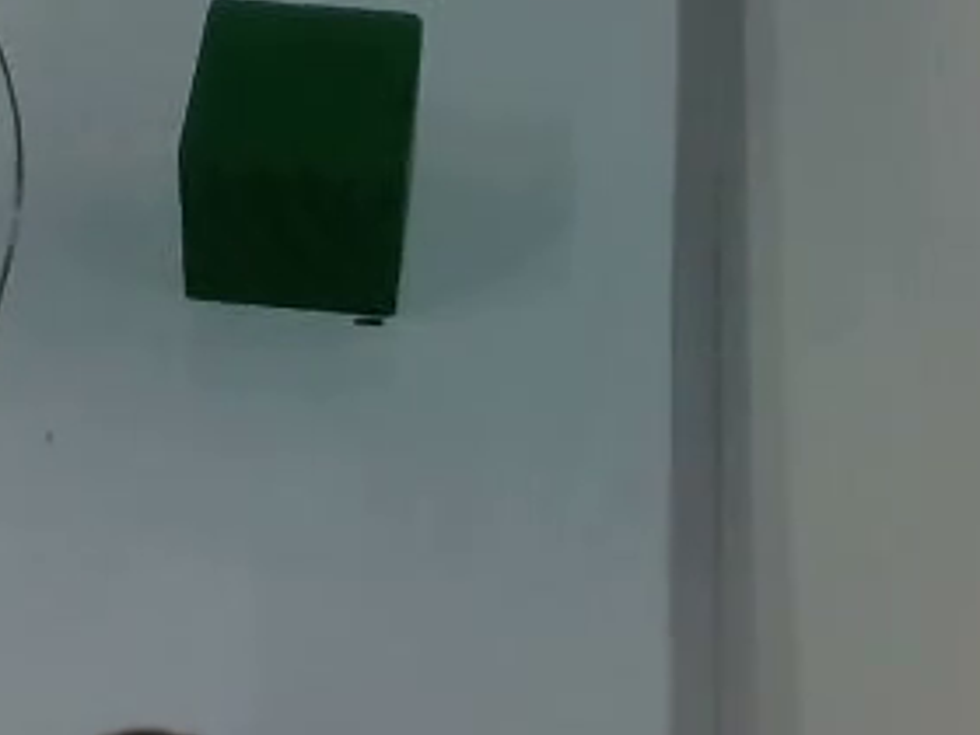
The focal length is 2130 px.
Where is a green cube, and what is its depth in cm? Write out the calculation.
Location: (306, 155)
Edge pixels: (283, 305), (309, 5)
Span in the image = √((309 - 283)² + (305 - 5)²) = 301 px
Physical span ≈ 6.7 cm
Depth = focal length × physical span / span in the image = 2130 × 6.7 / 301 = 47.4 cm
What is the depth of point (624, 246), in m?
0.497
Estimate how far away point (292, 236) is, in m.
0.465
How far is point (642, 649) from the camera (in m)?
0.426
